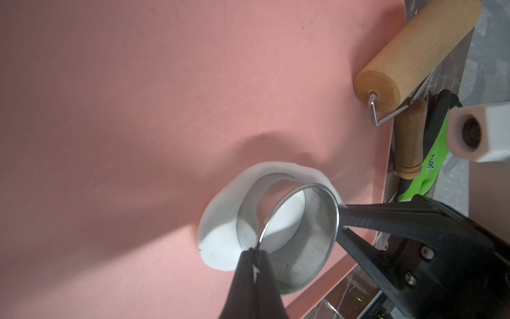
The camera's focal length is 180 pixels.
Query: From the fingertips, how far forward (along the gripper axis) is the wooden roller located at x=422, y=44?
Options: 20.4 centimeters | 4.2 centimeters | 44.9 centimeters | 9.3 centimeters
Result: 9.3 centimeters
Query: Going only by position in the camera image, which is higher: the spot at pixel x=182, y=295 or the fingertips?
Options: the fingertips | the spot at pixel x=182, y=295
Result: the fingertips
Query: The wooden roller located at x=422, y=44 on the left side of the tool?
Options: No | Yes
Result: No
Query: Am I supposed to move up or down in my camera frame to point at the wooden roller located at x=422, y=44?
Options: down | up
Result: up
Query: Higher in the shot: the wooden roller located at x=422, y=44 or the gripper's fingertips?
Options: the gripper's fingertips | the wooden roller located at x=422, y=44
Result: the wooden roller located at x=422, y=44
